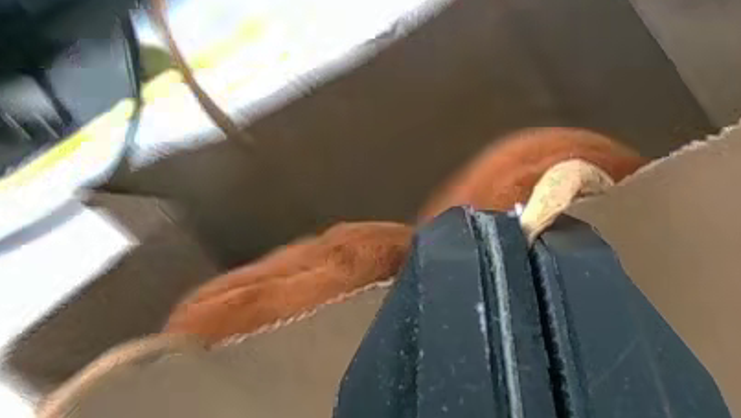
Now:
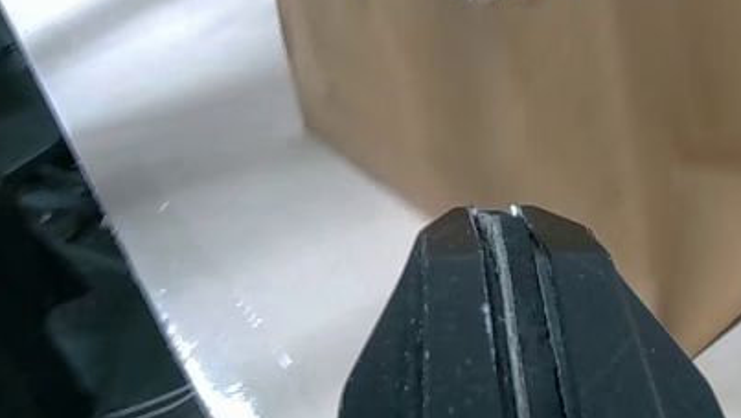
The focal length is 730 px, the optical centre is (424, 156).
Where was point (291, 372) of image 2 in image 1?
out of view
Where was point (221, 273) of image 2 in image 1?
out of view
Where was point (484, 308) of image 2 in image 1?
on the gripper
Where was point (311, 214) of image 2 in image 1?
out of view
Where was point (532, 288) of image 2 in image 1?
on the gripper
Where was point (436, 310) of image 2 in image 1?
on the gripper
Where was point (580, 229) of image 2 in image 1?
on the gripper
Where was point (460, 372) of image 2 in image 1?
on the gripper
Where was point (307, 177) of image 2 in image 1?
out of view
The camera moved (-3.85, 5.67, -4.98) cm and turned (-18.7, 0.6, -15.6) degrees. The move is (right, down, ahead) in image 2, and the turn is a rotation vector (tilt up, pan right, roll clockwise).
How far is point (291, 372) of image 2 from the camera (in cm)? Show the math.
Same point in image 1: out of view, so can't triangulate
Estimated depth ≈ 25.9 cm
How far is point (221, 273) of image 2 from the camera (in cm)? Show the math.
Same point in image 1: out of view, so can't triangulate
Estimated depth ≈ 30.2 cm
